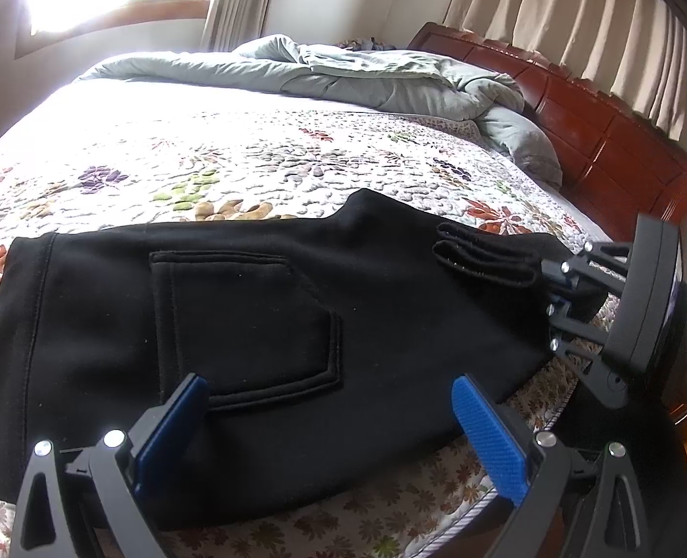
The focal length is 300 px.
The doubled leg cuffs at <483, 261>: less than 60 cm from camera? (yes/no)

yes

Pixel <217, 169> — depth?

about 32.4 cm

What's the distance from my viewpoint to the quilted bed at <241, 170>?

about 33.1 cm

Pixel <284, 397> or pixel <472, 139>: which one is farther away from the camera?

pixel <472, 139>

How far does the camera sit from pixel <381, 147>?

about 55.1 cm

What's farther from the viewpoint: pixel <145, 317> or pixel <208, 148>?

pixel <208, 148>

